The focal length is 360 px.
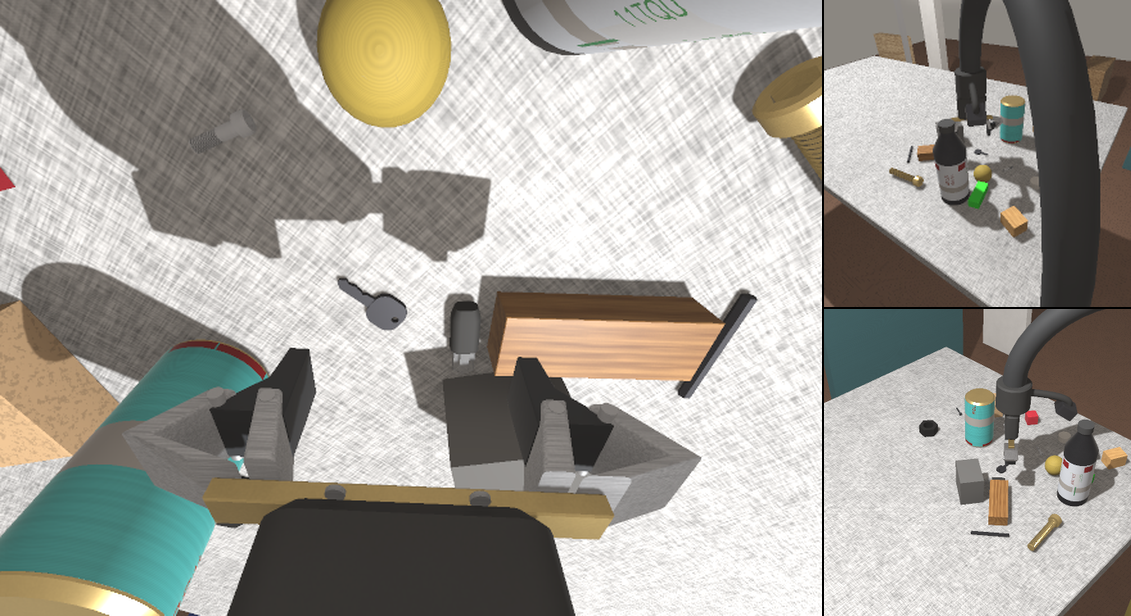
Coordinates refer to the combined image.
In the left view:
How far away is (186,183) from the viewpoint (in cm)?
16.1

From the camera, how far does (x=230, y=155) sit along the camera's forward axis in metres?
0.155

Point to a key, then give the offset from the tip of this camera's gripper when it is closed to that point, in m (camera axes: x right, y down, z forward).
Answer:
[376,305], offset (-0.018, -0.026, 0.058)

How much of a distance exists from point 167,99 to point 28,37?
0.048 meters

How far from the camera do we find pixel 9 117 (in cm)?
14.7

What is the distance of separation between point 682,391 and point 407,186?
8.20 inches

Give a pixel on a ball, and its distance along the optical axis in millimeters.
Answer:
[384,56], 100 millimeters

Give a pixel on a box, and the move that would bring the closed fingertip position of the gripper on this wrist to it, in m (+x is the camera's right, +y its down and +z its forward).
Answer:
(43, 393), offset (-0.200, 0.022, 0.064)

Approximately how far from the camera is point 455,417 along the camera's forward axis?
0.649ft

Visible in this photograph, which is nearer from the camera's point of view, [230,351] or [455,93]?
[455,93]

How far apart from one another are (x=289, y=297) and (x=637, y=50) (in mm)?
184

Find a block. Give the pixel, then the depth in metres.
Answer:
[601,335], 0.174 metres

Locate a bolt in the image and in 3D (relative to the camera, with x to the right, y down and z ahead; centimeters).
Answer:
[225,131], at (-7.3, -7.0, 14.3)

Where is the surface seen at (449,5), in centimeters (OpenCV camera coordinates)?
(1.3, -10.6, 12.7)

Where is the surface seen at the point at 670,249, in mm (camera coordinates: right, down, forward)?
(126, -28, 176)

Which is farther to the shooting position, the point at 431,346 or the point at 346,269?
the point at 431,346

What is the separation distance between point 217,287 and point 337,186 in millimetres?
87

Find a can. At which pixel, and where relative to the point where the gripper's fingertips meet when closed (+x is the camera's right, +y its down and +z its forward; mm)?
(116, 511), offset (-104, 47, -6)

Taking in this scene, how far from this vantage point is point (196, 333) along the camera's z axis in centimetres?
20.6

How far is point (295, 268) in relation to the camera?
0.184 metres

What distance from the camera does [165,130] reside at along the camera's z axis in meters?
0.149

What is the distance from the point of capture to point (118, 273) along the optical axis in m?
0.186

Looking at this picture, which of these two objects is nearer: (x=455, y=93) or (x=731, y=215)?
(x=455, y=93)
